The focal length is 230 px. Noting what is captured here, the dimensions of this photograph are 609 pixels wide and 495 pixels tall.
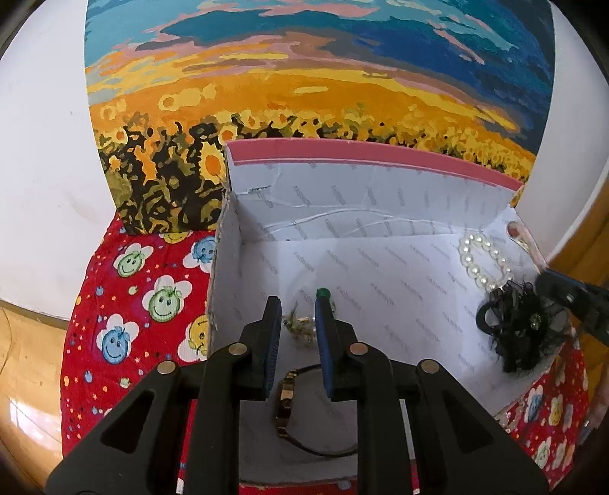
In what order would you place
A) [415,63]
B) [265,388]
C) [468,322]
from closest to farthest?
[265,388] < [415,63] < [468,322]

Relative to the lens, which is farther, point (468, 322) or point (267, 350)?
point (468, 322)

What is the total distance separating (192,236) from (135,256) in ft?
0.192

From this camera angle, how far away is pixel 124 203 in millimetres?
169

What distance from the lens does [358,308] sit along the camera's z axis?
15.7 cm

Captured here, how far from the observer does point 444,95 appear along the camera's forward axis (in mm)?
138

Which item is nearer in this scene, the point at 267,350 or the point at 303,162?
the point at 267,350

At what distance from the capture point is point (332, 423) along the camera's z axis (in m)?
0.105

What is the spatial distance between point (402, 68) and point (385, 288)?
170 mm

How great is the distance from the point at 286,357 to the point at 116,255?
17.8 cm

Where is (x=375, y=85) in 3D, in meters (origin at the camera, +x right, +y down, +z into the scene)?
(0.056, -0.115, 0.135)

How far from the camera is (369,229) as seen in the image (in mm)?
200

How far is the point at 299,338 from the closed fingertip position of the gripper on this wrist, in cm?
2.7

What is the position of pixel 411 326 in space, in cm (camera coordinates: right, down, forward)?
(8.2, 6.0, 14.8)

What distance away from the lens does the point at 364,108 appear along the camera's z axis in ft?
0.483

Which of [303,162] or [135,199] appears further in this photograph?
[135,199]

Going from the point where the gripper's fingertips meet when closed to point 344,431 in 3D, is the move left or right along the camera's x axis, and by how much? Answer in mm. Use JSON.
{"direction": "right", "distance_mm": 27}

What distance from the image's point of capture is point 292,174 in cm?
14.9

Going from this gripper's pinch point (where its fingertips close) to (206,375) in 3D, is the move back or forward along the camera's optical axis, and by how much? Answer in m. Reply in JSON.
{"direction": "back", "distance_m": 0.070}

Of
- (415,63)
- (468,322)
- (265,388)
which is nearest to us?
(265,388)

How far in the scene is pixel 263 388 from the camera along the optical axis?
6.3 cm

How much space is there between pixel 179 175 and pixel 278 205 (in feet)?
0.276

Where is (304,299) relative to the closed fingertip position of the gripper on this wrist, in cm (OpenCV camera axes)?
(0.5, 0.4, 3.0)

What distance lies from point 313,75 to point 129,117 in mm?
137

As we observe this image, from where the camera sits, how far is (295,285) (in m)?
0.168

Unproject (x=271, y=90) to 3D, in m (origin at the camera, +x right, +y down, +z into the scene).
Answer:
(-0.018, -0.102, 0.133)

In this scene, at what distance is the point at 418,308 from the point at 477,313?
6.4cm
